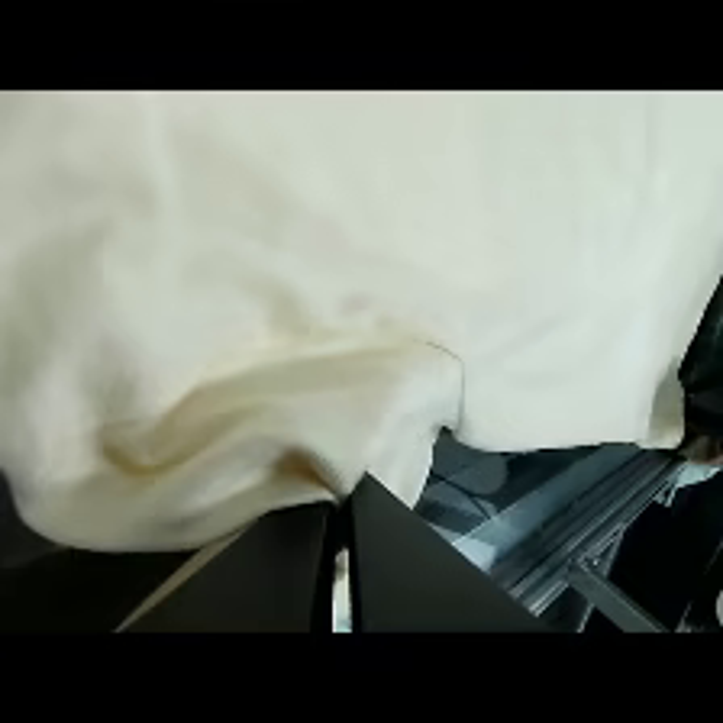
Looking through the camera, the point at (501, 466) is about 44.4 cm away.
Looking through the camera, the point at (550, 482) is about 50.4 cm away.
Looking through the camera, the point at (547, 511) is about 53.4 cm away.
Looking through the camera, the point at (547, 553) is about 57.9 cm away.
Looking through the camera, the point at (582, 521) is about 63.1 cm away.
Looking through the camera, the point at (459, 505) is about 41.0 cm away.
